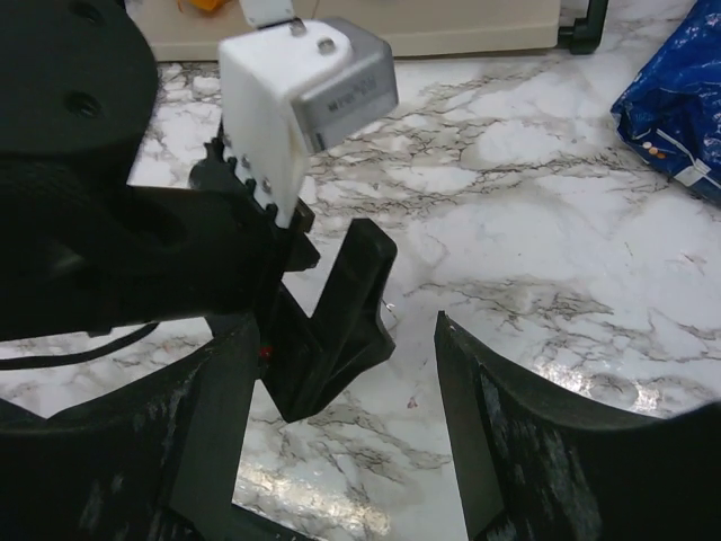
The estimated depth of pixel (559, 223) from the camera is 13.2 in.
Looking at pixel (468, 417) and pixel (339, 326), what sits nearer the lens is pixel (468, 417).
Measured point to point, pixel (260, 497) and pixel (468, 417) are 10.7 in apart.
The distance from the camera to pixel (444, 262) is 13.7 in.
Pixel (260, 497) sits 12.8 in from the camera.
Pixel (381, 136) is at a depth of 15.8 in.
